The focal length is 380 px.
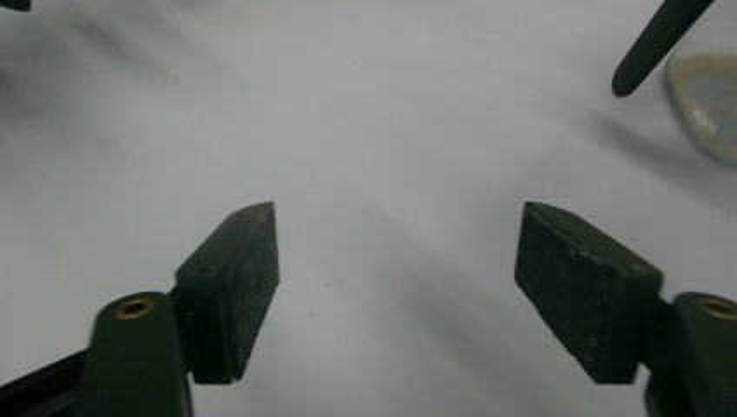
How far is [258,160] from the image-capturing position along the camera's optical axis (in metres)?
0.20

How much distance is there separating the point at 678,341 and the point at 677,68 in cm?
18.5

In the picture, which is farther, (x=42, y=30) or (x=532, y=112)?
(x=42, y=30)

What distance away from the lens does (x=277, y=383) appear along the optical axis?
14.2cm

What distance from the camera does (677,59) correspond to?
0.614ft

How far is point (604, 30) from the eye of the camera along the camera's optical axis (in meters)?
0.20

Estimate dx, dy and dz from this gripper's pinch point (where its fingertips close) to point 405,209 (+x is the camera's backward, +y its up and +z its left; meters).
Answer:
(-0.057, 0.006, -0.008)

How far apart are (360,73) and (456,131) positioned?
0.07 meters

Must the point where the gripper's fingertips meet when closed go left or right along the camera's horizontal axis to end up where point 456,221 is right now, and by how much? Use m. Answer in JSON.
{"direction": "right", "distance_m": 0.029}

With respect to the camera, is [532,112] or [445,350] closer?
[445,350]

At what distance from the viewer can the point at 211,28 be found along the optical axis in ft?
0.85

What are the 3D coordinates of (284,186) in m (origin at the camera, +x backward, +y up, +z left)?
(-0.185, 0.010, 0.041)

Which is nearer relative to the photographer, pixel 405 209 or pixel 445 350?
pixel 445 350

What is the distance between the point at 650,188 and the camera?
157 mm

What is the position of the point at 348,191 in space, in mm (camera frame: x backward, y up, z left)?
(-178, 8, 9)

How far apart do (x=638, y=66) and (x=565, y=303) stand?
129 mm

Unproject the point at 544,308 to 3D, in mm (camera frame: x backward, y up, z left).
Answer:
(-87, -23, -41)

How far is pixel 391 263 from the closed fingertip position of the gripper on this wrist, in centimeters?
4.9

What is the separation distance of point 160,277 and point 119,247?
0.03 meters

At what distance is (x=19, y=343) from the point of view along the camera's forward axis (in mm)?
166

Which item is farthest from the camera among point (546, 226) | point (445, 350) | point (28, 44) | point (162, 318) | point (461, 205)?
point (28, 44)

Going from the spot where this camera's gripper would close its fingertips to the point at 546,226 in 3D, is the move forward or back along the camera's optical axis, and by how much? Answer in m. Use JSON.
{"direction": "back", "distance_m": 0.026}

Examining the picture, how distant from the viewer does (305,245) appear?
168 millimetres

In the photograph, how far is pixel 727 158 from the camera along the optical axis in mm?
158

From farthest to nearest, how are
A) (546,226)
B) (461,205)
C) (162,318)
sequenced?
(461,205)
(546,226)
(162,318)

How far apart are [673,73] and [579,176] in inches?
3.13

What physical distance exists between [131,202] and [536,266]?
0.20 m
